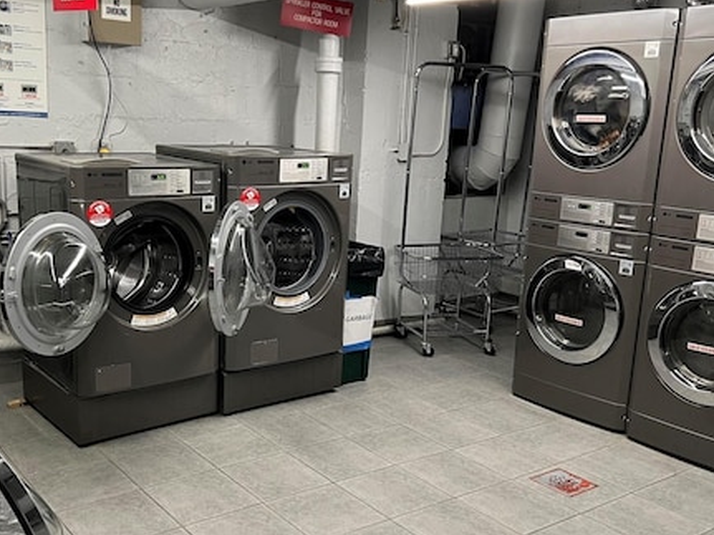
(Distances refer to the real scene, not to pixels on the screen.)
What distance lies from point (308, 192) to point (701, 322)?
7.25 ft

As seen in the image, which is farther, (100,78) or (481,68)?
(481,68)

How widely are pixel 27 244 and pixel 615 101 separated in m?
3.12

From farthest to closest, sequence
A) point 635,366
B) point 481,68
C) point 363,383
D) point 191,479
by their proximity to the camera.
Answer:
point 481,68 → point 363,383 → point 635,366 → point 191,479

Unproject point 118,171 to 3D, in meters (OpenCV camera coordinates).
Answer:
(-1.16, -0.47, 3.78)

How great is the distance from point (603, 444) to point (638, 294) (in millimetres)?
849

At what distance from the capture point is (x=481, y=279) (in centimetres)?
640

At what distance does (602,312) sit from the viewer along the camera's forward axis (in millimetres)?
4544

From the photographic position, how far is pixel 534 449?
4.27 meters

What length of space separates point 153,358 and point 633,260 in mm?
2628

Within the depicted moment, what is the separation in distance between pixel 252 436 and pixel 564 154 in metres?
2.37

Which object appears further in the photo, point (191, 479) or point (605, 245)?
point (605, 245)

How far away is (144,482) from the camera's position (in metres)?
3.61

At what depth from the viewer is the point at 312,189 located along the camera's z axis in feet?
15.0

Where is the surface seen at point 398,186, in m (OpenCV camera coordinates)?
(0.32, -0.63, 6.26)

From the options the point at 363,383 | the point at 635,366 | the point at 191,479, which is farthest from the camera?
the point at 363,383

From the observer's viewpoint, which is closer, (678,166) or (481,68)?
(678,166)

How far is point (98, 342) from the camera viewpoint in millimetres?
3860

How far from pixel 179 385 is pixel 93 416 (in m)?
0.52

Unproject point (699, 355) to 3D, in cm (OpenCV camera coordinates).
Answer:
(178, 46, 420)

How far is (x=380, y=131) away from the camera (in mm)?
6105

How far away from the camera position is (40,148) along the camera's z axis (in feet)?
15.6

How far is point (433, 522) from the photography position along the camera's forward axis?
3.42m
